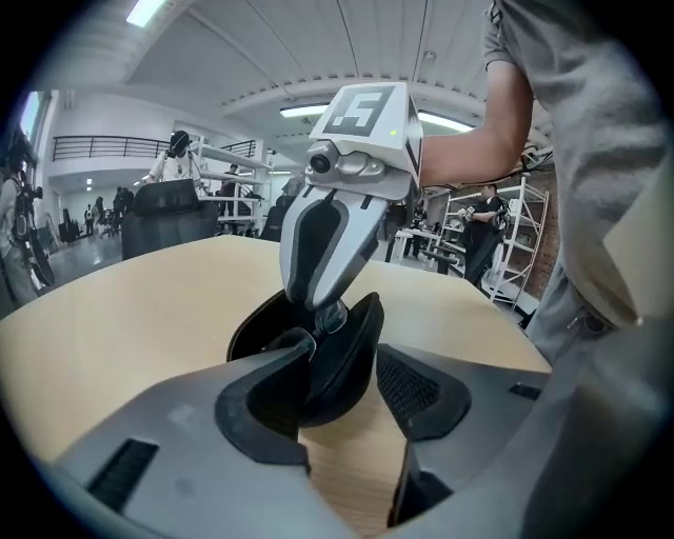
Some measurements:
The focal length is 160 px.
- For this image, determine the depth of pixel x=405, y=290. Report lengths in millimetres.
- about 347 mm
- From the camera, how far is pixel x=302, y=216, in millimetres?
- about 147 mm
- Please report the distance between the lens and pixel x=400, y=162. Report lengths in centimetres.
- about 10.4 cm
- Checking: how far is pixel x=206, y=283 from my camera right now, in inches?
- about 10.2 in
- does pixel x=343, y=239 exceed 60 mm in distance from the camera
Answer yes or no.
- yes
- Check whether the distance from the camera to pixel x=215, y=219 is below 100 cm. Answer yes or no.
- yes
